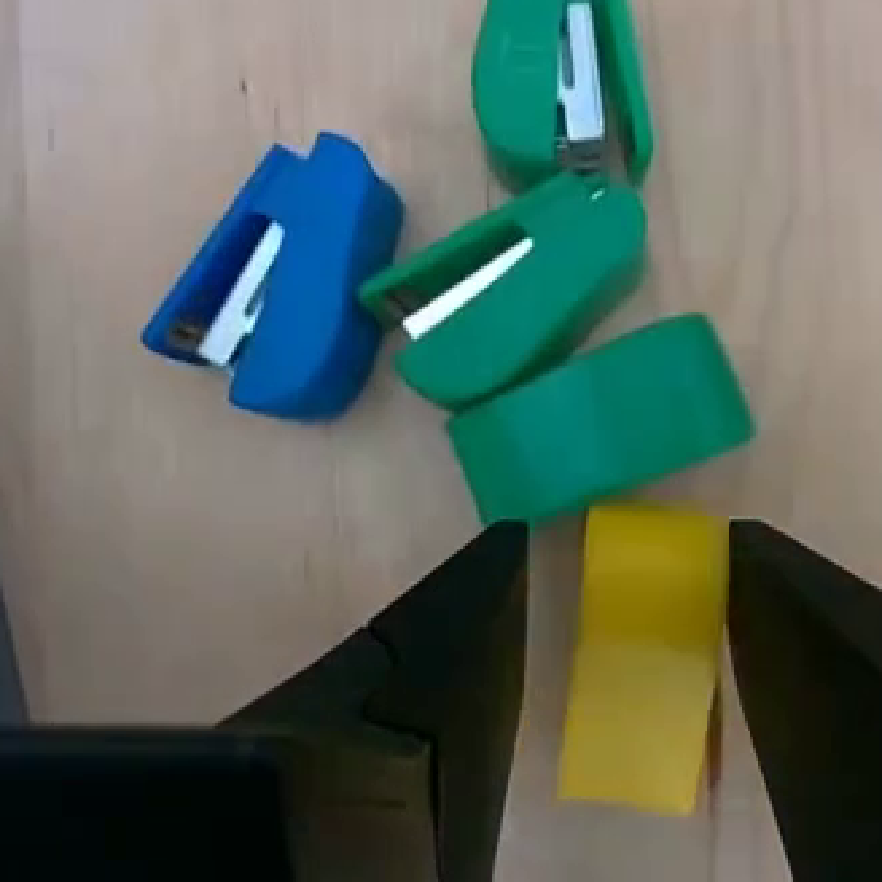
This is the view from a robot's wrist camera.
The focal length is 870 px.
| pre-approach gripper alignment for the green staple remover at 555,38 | Left by 0.9 cm; up by 6.2 cm. |
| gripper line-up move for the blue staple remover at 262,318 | Left by 4.8 cm; up by 2.6 cm. |
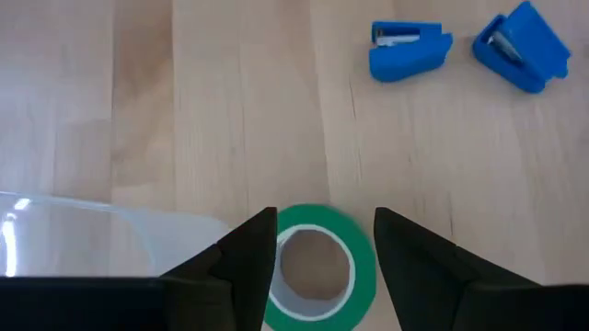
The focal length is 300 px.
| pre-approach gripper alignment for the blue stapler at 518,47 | Right by 8.7 cm; up by 6.1 cm. |
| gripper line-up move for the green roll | Left by 1.1 cm; down by 5.4 cm. |
